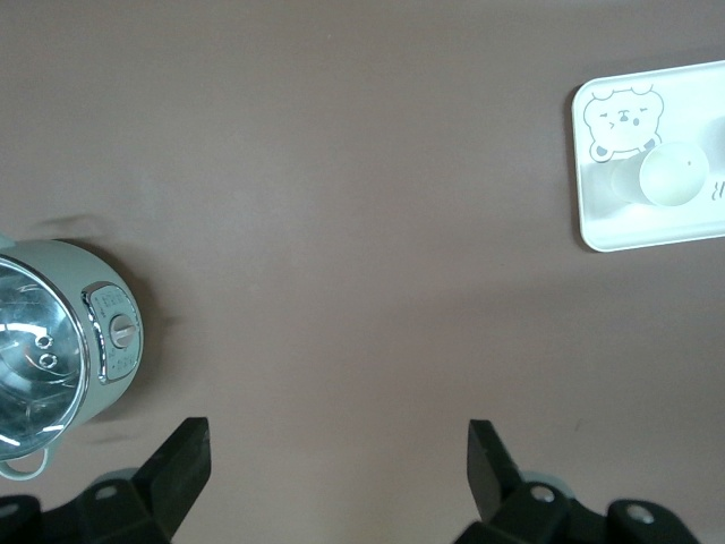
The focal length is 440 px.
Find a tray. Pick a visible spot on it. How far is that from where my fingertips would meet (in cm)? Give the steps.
Where the fingertips would meet: at (338, 443), depth ≈ 16.4 cm
Tray: at (634, 232), depth ≈ 58.2 cm
Forward = object depth - fingertip depth = 58.2 - 16.4 = 41.8 cm
Right of the fingertips ≈ 36.9 cm
Down from the fingertips ≈ -12.1 cm
Distance = sqrt(forward^2 + right^2 + down^2) = sqrt(41.8^2 + 36.9^2 + (-12.1)^2) = 57.1 cm
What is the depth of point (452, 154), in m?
0.575
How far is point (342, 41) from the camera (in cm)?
55.8
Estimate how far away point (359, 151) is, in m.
0.576
